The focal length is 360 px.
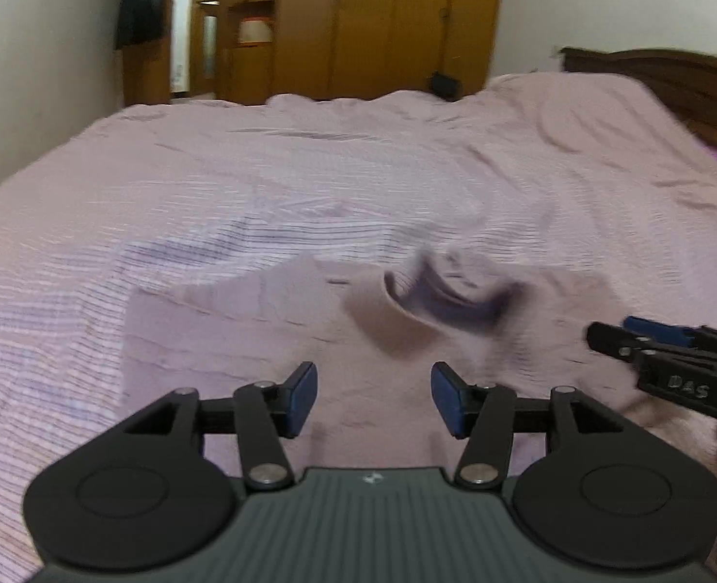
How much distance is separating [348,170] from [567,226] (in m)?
0.36

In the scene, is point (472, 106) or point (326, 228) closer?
point (326, 228)

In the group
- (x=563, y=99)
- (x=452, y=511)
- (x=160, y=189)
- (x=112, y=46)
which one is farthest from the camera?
(x=112, y=46)

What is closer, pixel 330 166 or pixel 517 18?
pixel 330 166

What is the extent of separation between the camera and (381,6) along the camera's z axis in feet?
6.63

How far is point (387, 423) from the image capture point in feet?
0.66

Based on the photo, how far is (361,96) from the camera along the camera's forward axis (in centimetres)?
241.0

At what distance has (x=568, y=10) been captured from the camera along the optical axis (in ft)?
4.87

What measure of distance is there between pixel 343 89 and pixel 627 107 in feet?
6.64

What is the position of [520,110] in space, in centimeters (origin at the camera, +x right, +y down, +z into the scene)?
(62.1, -70.2, 115.9)

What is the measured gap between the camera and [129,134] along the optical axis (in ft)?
2.43

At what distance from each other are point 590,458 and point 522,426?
30 millimetres

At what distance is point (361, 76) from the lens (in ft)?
7.62

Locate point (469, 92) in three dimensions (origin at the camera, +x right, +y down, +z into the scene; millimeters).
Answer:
(909, -1655, 2553)

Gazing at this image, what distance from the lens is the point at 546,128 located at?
1022mm

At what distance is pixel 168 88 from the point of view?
83.89 inches

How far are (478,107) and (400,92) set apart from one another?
35.5 cm

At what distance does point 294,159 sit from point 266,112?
1.850ft

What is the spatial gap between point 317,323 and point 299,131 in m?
0.64

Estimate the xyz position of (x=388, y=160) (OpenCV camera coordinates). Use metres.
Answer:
(0.055, -0.245, 0.640)

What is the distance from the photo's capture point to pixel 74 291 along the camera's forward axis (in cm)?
24.8

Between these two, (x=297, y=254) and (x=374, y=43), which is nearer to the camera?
(x=297, y=254)

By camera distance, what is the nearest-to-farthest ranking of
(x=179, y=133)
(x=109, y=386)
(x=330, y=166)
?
(x=109, y=386) → (x=330, y=166) → (x=179, y=133)
